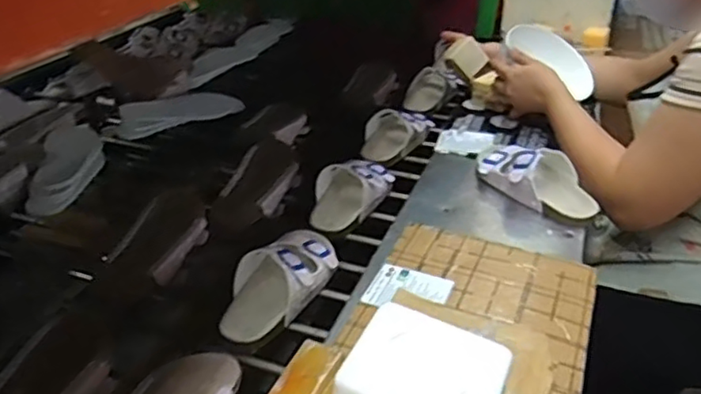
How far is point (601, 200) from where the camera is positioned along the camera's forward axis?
848 mm

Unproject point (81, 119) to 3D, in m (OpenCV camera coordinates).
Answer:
(-0.495, -0.144, 1.127)

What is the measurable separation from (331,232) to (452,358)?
41.2 centimetres

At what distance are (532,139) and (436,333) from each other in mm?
646

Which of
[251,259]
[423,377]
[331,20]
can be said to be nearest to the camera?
[423,377]

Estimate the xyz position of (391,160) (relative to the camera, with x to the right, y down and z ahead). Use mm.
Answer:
(69, -62, 1038)

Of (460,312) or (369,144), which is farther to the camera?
(369,144)

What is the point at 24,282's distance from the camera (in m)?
1.293

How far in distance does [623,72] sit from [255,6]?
987 mm

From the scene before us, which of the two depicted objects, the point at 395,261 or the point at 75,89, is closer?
the point at 395,261

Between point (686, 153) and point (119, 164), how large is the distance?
2.881 ft

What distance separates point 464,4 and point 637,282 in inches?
38.15

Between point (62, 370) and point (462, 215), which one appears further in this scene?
point (462, 215)

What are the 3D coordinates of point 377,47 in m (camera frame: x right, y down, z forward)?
(0.078, -0.428, 1.745)

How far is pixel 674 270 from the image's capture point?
84.8cm

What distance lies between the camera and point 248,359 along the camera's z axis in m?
0.664

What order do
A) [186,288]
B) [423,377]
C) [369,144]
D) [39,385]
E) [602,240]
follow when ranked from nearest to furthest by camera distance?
[423,377] < [39,385] < [186,288] < [602,240] < [369,144]

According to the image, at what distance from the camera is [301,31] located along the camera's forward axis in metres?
1.739

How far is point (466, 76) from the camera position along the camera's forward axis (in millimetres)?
1165

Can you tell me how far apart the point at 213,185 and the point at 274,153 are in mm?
115

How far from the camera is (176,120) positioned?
1.167 m

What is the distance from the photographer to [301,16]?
1.711 meters

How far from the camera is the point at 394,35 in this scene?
171.3 centimetres
